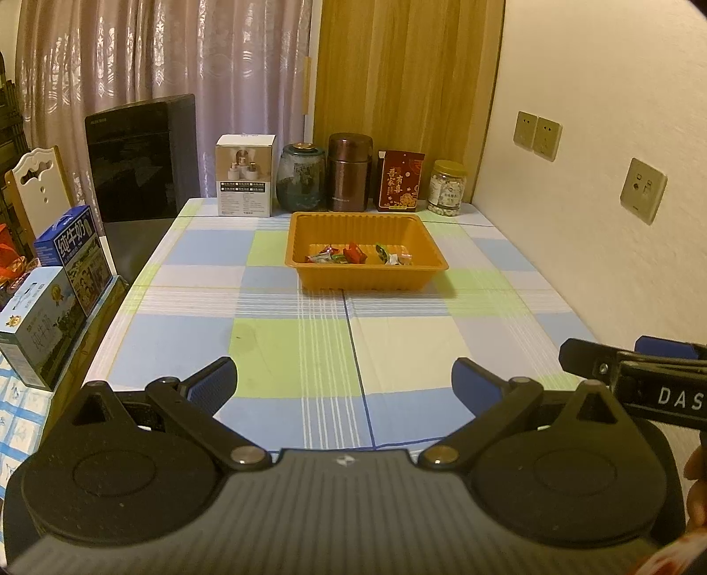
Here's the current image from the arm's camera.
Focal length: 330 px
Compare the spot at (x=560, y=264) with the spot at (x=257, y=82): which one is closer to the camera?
The spot at (x=560, y=264).
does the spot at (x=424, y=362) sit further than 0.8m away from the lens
No.
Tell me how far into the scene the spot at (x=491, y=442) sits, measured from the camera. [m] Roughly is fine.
0.06m.
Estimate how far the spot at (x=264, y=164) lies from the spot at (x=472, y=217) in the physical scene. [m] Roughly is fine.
0.59m.
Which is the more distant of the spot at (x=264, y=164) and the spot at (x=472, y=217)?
The spot at (x=472, y=217).
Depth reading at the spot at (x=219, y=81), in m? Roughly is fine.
1.34m.
